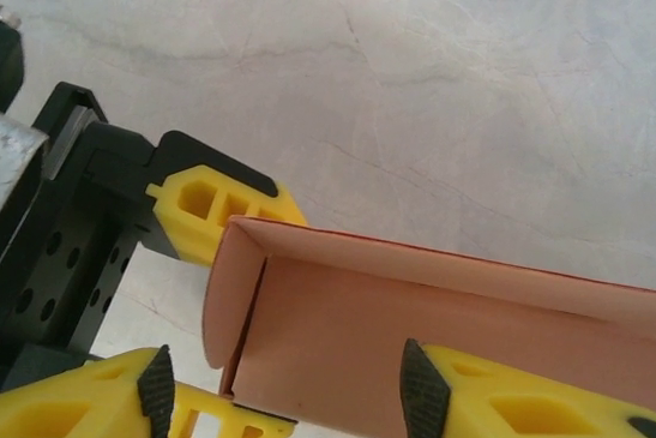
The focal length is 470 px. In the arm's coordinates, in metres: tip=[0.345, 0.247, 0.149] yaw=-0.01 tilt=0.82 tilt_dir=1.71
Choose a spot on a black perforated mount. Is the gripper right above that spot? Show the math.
Black perforated mount: at (82, 264)
Spot straight below the gripper: (304, 370)
Error right in the picture ~ -0.070 m
Error up in the picture ~ 0.031 m
Picture right, in the arm's axes = (cos(yaw), sin(yaw)) = (cos(-0.01), sin(-0.01)) = (1.000, -0.010)
Picture up, in the arm's axes = (-sin(yaw), cos(yaw)) = (0.010, 1.000)
Move = error right * picture right + error up * picture up = -0.070 * (1.000, -0.010) + 0.031 * (0.010, 1.000) = (-0.070, 0.032) m
Goal = tip + move = (0.345, 0.247) + (-0.070, 0.032) = (0.275, 0.279) m
Length of the move = sqrt((-0.070)**2 + 0.032**2) = 0.077 m
Lined up (within 0.02 m)? 0.077 >= 0.02, so no
